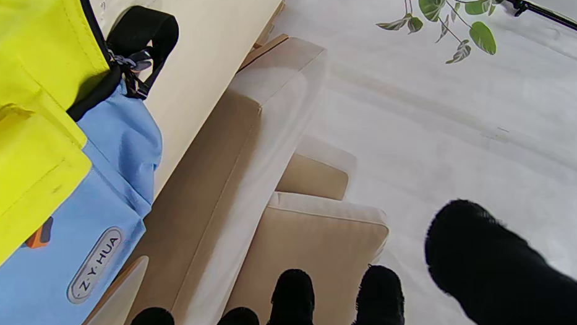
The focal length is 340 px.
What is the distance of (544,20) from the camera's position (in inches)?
39.61

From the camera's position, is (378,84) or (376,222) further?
(378,84)

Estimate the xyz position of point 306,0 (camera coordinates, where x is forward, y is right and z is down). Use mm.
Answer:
(943, 48, -435)

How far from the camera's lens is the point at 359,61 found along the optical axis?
0.854m

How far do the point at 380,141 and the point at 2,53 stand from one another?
0.639 metres

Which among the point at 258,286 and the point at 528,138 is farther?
the point at 528,138

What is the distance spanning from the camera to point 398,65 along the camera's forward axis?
86.2 centimetres

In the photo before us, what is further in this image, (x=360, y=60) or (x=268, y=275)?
(x=360, y=60)

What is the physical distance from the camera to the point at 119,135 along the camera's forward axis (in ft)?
0.860

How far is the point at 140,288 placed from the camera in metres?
0.536

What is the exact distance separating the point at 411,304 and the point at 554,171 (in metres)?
0.439

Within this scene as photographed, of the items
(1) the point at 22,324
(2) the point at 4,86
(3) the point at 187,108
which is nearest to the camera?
(2) the point at 4,86

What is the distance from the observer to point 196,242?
1.834 feet

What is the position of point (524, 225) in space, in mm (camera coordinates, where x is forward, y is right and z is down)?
(637, 447, 119)

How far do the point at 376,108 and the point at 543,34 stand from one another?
611mm

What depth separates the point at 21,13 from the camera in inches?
5.86

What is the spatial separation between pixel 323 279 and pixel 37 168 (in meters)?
0.473

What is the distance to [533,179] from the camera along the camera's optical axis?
0.698 m

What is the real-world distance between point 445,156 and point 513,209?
0.161m

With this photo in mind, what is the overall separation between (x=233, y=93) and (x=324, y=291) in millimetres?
435

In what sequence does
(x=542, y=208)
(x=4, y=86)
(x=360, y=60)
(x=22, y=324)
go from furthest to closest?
(x=360, y=60) → (x=542, y=208) → (x=22, y=324) → (x=4, y=86)

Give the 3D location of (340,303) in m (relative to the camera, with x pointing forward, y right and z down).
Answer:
(0.554, 0.087, 0.236)

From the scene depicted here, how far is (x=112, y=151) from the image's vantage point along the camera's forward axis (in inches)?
10.35
